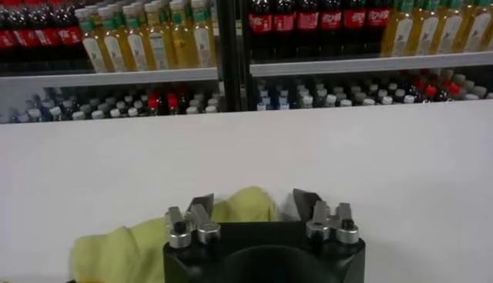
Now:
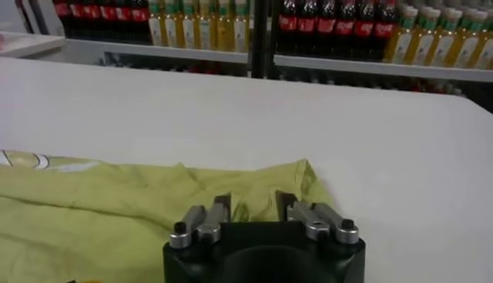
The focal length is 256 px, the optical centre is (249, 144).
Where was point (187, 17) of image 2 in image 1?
[133, 31]
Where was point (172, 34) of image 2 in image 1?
[116, 56]
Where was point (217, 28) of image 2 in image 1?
[174, 41]
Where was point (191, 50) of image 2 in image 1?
[145, 72]
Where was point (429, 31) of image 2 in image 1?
[432, 13]
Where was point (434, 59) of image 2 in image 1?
[441, 45]
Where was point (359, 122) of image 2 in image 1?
[441, 181]
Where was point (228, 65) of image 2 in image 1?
[195, 83]
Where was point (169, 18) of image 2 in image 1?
[109, 36]
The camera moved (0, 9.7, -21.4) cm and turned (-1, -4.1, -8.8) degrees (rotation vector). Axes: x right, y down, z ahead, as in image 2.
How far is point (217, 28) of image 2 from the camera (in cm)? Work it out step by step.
Match in image 1: (174, 41)
Lens distortion: small
Without the rotation = (174, 41) rotated by (1, 4.1, 8.8) degrees = (210, 29)
Disparity in x = 210 - 217 = -7 px, too small to triangulate
Depth ≈ 105.0 cm
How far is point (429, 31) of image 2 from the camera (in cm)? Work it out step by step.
Match in image 1: (432, 13)
Lens distortion: small
Without the rotation = (432, 13) rotated by (1, 4.1, 8.8) degrees = (483, 32)
Disparity in x = 483 - 429 = 54 px
Pixels from centre = 483 - 249 = 234 px
Depth = (focal length × move right - pixels from centre × move ahead) / disparity = (256 × 0 - 234 × (-21.4)) / 54 = (0 - (-5007.6)) / 54 = 5007.6 / 54 = 92.7 cm
